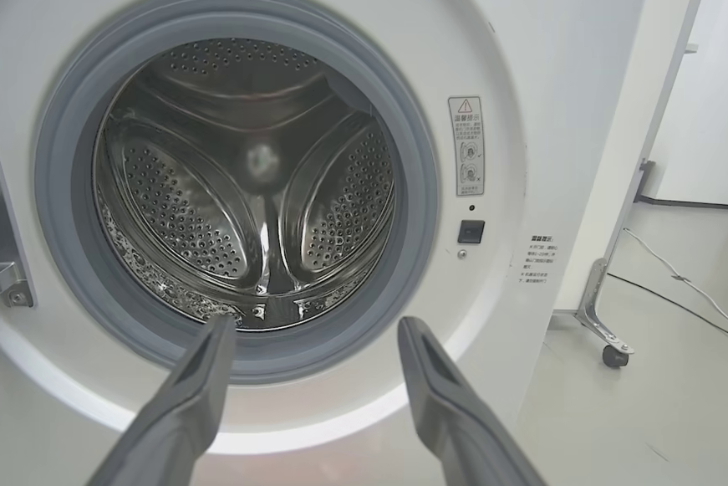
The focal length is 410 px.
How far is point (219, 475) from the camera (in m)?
0.413
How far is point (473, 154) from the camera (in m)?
0.297
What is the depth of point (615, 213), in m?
0.947
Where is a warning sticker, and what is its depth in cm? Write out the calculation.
Location: (466, 116)
Opposite edges: (464, 97), (473, 195)
Size in the image = √((473 − 464)² + (195 − 97)²) = 98 px
Actual size ≈ 7.0 cm
Depth = focal length × actual size / size in the image = 410 × 7.0 / 98 = 29.3 cm
